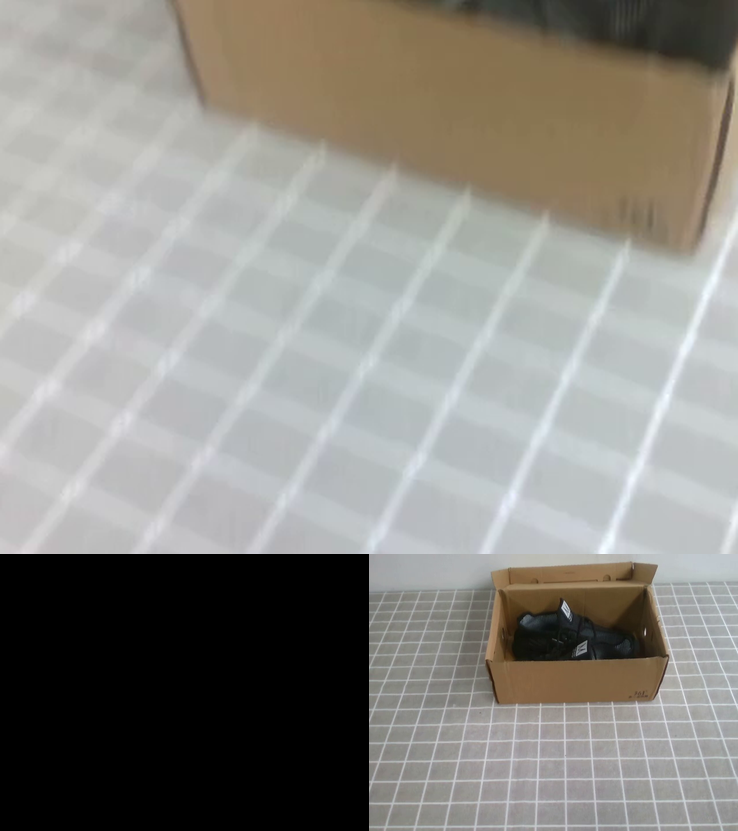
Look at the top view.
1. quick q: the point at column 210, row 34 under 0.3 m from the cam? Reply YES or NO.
NO
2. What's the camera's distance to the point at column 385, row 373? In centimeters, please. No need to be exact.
roughly 54 cm
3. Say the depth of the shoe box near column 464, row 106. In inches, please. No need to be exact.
roughly 22 in
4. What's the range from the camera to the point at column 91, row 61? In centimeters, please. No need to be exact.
roughly 72 cm
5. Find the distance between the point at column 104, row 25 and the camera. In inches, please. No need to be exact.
roughly 29 in
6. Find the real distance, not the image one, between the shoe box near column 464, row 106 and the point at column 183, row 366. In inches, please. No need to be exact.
roughly 8 in
